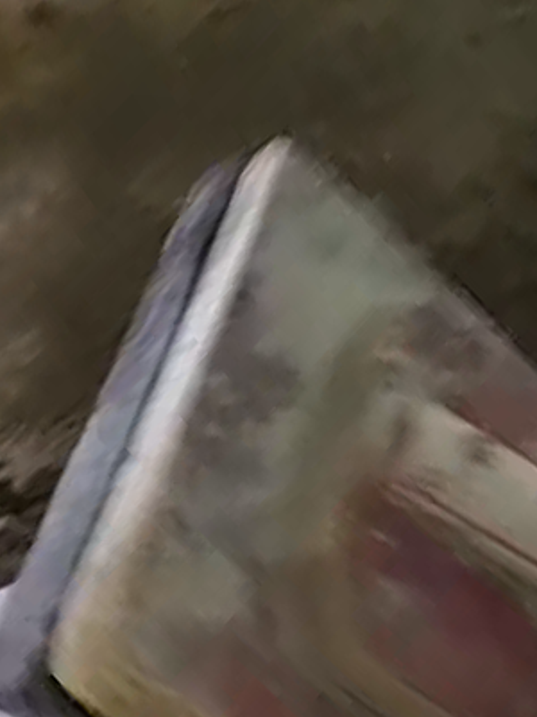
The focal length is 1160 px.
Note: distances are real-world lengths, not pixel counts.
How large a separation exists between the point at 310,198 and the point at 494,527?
0.335 feet

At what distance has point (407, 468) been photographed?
26.9 centimetres

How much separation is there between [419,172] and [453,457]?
0.873 meters

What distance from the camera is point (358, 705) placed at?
26.0 centimetres

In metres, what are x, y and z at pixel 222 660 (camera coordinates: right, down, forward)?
(-0.010, 0.063, 0.240)

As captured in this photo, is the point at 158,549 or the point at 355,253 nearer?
the point at 158,549

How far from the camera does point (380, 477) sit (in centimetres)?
26.8

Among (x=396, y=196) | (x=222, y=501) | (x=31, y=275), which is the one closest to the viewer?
(x=222, y=501)

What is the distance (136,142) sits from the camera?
1.088 metres

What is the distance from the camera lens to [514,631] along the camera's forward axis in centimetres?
28.1

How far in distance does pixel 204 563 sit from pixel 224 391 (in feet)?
0.139

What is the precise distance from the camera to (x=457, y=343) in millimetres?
303

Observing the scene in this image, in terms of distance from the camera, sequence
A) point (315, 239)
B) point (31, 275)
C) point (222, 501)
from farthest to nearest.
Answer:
point (31, 275)
point (315, 239)
point (222, 501)

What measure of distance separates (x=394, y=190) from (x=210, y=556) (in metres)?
0.929

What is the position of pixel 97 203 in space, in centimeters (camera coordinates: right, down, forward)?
(-15.8, -14.2, 110.4)

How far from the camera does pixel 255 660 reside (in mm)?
245

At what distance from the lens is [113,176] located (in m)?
1.096

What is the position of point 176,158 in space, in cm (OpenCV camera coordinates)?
(-8.3, -17.9, 108.2)

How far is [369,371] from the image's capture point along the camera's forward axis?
0.281 m

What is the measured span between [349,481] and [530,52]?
0.929 meters

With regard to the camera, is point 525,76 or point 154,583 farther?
point 525,76

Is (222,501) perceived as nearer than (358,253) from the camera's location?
Yes

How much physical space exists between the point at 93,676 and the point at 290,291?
0.362 ft
